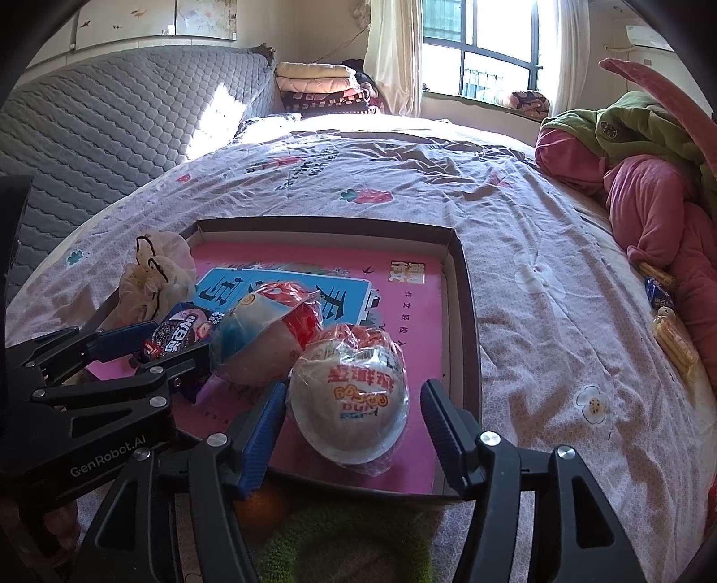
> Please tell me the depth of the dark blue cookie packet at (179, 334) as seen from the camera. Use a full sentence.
Seen from the camera, the dark blue cookie packet at (179, 334) lies at a depth of 6.1 inches.
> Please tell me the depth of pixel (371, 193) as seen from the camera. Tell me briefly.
Along the camera's viewing axis, pixel (371, 193) is 15.1 inches out.
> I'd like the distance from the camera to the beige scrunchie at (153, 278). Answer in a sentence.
The distance between the camera and the beige scrunchie at (153, 278) comes out to 7.4 inches.
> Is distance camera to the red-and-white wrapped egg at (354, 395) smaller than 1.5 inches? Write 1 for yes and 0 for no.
0
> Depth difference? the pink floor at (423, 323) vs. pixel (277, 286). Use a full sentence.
Seen from the camera, the pink floor at (423, 323) lies further off than pixel (277, 286) by about 1.8 inches.
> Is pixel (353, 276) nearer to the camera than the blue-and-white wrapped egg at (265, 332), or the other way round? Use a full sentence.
Looking at the blue-and-white wrapped egg at (265, 332) and pixel (353, 276), the camera sits closer to the blue-and-white wrapped egg at (265, 332).
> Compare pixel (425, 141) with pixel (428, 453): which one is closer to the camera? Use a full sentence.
Comparing pixel (425, 141) and pixel (428, 453), the smaller distance from the camera belongs to pixel (428, 453).
